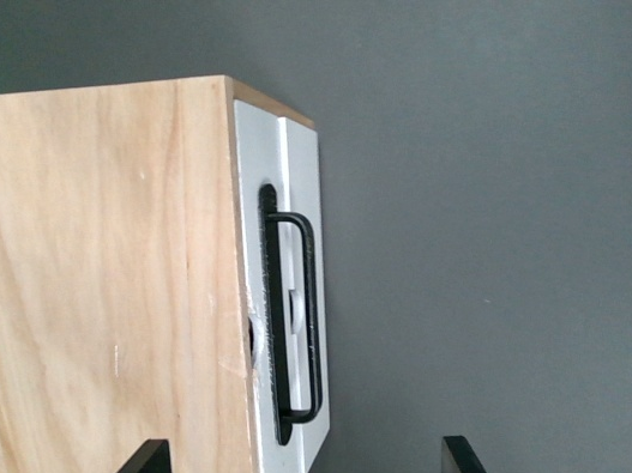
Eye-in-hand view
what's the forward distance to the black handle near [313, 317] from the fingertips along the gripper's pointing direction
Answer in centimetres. Approx. 20.2 centimetres
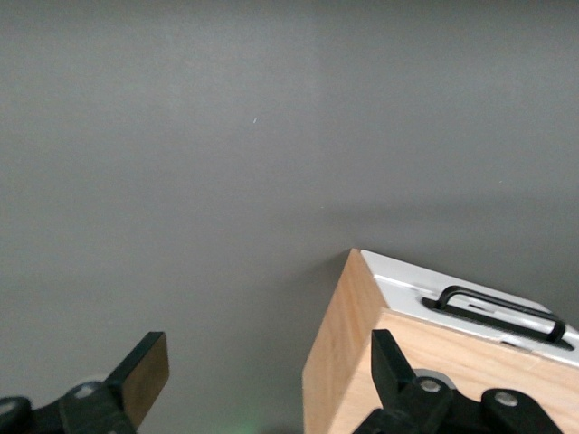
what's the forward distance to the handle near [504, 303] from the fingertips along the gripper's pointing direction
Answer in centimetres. Approx. 26.8 centimetres
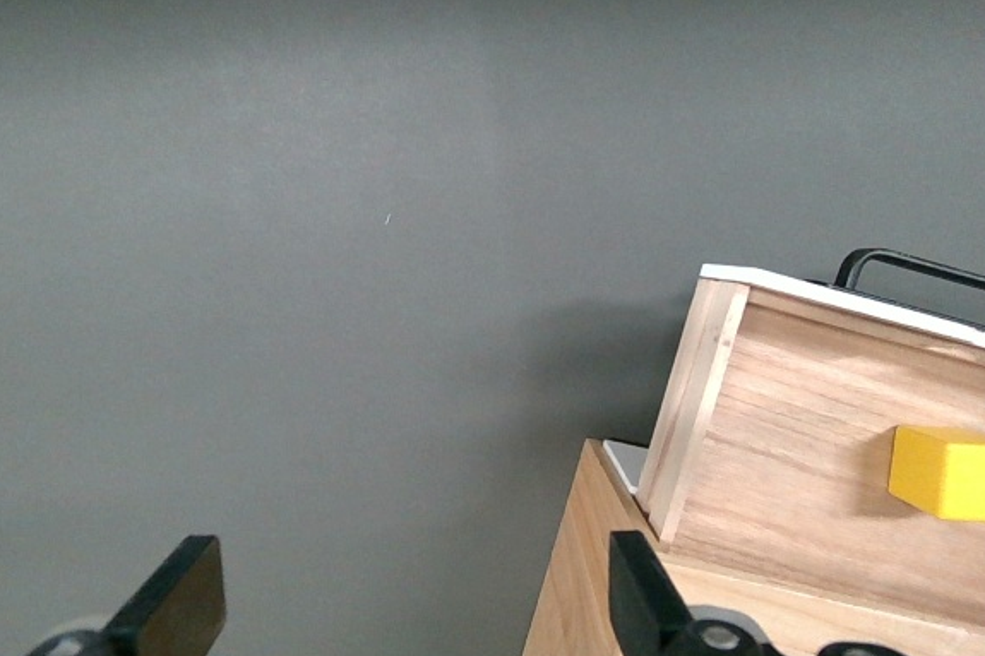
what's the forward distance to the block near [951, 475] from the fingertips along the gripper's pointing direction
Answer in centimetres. Approx. 22.7 centimetres
